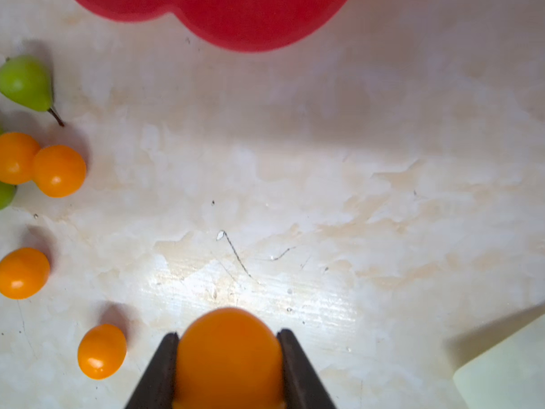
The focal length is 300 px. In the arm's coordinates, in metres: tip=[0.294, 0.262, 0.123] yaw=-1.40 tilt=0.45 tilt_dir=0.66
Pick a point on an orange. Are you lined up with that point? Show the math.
Orange: at (227, 385)
Where the gripper would land: (226, 347)
Error right in the picture ~ 0.004 m
Error up in the picture ~ 0.002 m
Picture right, in the arm's axes = (cos(yaw), sin(yaw)) = (cos(-1.40), sin(-1.40)) = (0.170, -0.985)
Picture up, in the arm's axes = (-sin(yaw), cos(yaw)) = (0.985, 0.170)
Move = error right * picture right + error up * picture up = 0.004 * (0.170, -0.985) + 0.002 * (0.985, 0.170) = (0.003, -0.004) m
New position = tip + move = (0.294, 0.262) + (0.003, -0.004) = (0.297, 0.258) m
Distance to move = sqrt(0.003**2 + (-0.004)**2) = 0.005 m
Lined up (within 0.02 m)? 0.005 < 0.02, so yes
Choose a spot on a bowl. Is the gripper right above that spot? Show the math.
Bowl: at (230, 2)
Where the gripper would land: (226, 347)
Error right in the picture ~ -0.013 m
Error up in the picture ~ 0.127 m
Picture right, in the arm's axes = (cos(yaw), sin(yaw)) = (cos(-1.40), sin(-1.40)) = (0.170, -0.985)
Picture up, in the arm's axes = (-sin(yaw), cos(yaw)) = (0.985, 0.170)
Move = error right * picture right + error up * picture up = -0.013 * (0.170, -0.985) + 0.127 * (0.985, 0.170) = (0.123, 0.034) m
New position = tip + move = (0.294, 0.262) + (0.123, 0.034) = (0.417, 0.296) m
Distance to move = sqrt(0.123**2 + 0.034**2) = 0.128 m
Lined up (within 0.02 m)? 0.128 >= 0.02, so no
